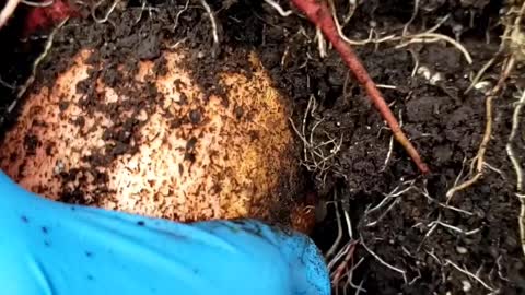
Q: I want to know how far the thin white root at (487, 131) is from the camera.
A: Roughly 34.5 centimetres.
Q: Please give distance of the spot at (222, 142) from the thin white root at (487, 131).
A: Roughly 7.0 centimetres.
Q: How far away from the viewer does the spot at (61, 4) sit?
A: Roughly 35.3 centimetres.
Q: Camera distance of the spot at (377, 156)?
A: Roughly 35.4 centimetres.
